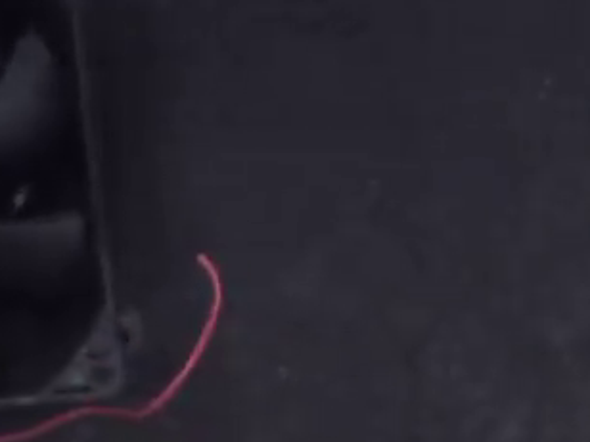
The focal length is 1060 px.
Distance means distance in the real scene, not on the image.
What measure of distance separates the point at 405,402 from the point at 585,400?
43 millimetres

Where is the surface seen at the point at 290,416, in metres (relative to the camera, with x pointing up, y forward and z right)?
(-0.044, 0.234, -0.001)

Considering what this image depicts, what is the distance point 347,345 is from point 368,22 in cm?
7.1

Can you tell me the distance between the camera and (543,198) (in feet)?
0.76

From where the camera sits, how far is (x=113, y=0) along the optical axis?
22.3 centimetres

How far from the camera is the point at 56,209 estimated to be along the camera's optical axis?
0.21m

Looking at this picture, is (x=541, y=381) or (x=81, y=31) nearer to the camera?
(x=81, y=31)

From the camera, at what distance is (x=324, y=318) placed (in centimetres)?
23.2

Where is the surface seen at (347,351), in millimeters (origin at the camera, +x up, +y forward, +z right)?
(-29, 233, 12)

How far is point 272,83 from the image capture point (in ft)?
0.74

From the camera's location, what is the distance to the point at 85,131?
202mm

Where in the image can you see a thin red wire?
(188, 370)

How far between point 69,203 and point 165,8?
49 millimetres

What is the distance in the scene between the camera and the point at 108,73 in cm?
22.5

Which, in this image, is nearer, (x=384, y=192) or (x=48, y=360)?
(x=48, y=360)

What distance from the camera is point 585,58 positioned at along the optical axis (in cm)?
22.7

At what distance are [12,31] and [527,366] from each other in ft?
0.44
